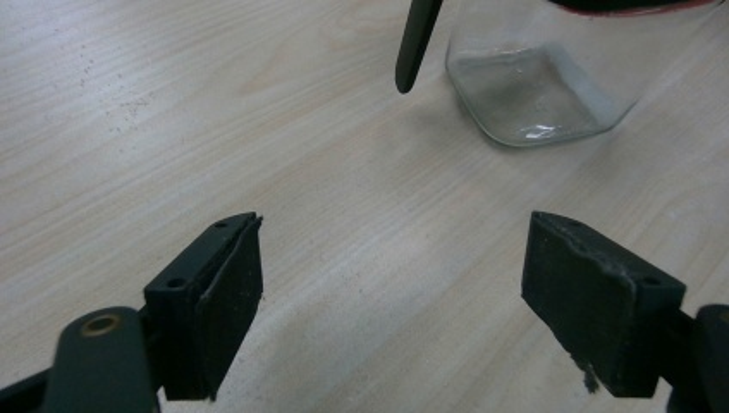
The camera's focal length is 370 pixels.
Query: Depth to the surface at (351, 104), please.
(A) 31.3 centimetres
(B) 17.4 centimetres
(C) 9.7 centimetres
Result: (B) 17.4 centimetres
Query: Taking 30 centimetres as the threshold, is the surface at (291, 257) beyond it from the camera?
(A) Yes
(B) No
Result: (B) No
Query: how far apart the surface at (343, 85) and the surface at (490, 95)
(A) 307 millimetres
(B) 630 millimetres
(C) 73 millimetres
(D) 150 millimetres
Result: (C) 73 millimetres
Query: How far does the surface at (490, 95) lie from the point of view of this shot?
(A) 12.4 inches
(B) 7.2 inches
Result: (B) 7.2 inches
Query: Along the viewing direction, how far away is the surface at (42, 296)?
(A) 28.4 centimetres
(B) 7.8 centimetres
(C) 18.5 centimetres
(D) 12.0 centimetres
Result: (D) 12.0 centimetres
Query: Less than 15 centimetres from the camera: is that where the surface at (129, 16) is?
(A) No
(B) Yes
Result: (A) No
